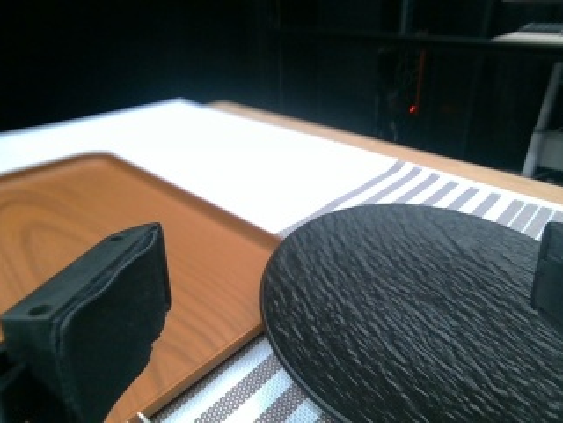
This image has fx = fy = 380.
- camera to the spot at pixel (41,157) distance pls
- 51.8 cm
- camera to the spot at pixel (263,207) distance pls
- 38.1 cm
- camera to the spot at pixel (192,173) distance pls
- 45.9 cm
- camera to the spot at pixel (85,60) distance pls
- 89.7 cm
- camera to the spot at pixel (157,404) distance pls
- 19.3 cm
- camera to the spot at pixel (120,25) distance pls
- 94.4 cm
